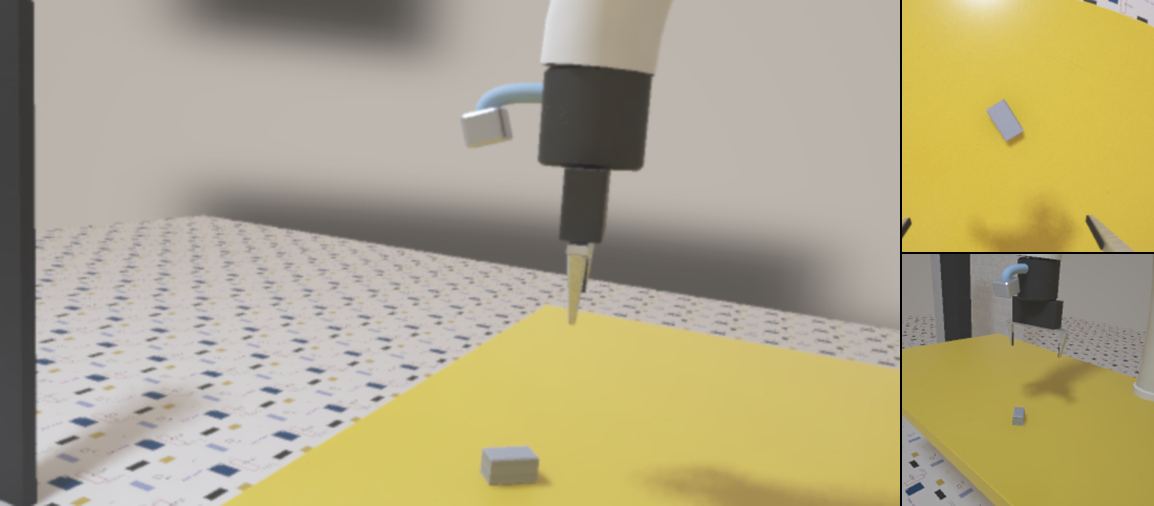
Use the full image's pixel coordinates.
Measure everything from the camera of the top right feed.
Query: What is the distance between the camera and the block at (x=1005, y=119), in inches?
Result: approximately 8.9 in
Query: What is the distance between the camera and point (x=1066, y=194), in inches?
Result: approximately 10.7 in
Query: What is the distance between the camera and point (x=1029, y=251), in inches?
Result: approximately 11.3 in
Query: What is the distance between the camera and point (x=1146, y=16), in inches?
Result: approximately 34.6 in
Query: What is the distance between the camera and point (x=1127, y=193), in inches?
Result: approximately 11.0 in
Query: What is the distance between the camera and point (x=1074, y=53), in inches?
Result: approximately 9.4 in
